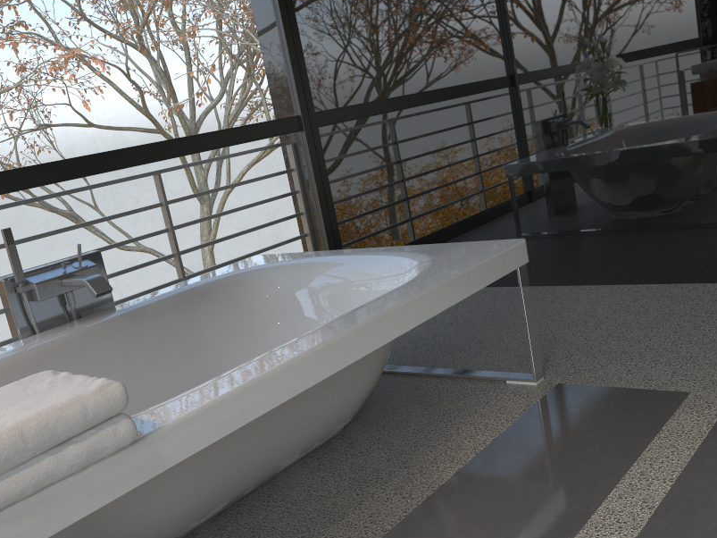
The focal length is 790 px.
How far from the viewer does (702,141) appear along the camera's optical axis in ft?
11.1

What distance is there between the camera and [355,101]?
14.6 feet

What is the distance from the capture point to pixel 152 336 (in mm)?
2844

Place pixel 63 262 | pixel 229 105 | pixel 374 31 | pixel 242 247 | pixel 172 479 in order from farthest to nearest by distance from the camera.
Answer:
pixel 229 105 > pixel 242 247 > pixel 374 31 > pixel 63 262 > pixel 172 479

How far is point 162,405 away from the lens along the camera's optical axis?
167 centimetres

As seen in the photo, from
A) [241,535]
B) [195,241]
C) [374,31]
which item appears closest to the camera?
[241,535]

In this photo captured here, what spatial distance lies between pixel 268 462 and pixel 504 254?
3.30 feet

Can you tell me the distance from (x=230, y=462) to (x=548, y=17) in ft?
8.53

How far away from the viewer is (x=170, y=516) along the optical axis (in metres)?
1.93

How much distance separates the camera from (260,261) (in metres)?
3.33

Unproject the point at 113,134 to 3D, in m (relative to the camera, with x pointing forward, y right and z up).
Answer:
(5.24, -1.63, 0.89)

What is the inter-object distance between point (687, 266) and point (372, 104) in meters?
1.83

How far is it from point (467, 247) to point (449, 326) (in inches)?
38.1

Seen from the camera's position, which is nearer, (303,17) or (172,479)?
(172,479)

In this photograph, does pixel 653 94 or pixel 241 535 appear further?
pixel 653 94

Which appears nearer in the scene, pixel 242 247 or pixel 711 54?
pixel 711 54

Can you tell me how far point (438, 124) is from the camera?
4.15 m

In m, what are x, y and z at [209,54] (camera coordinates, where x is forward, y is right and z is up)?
(6.01, -1.13, 1.63)

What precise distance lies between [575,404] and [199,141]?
2.41 meters

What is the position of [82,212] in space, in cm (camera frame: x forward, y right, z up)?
(498, -175, 36)

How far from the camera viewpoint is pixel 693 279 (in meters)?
3.56

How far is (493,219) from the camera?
410 centimetres

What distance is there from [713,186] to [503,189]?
3.26ft
